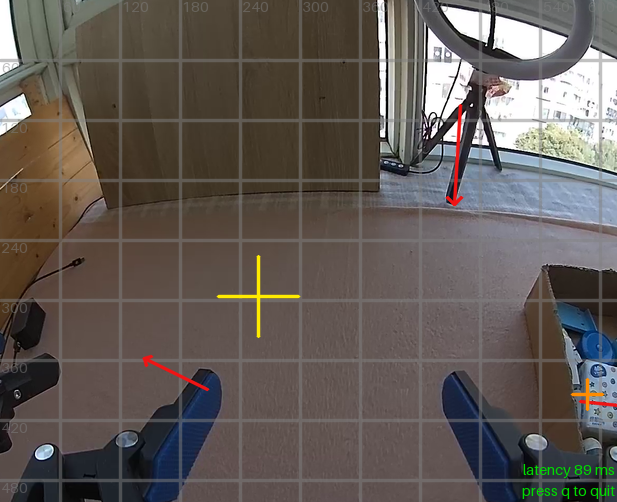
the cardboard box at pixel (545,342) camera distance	23.1cm
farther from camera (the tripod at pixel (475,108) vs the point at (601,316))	the tripod at pixel (475,108)
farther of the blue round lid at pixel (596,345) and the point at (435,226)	the point at (435,226)
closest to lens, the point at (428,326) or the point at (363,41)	the point at (428,326)
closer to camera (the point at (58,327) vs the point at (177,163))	the point at (58,327)
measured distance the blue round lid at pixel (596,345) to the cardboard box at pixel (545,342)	7.9cm
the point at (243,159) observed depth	50.9cm
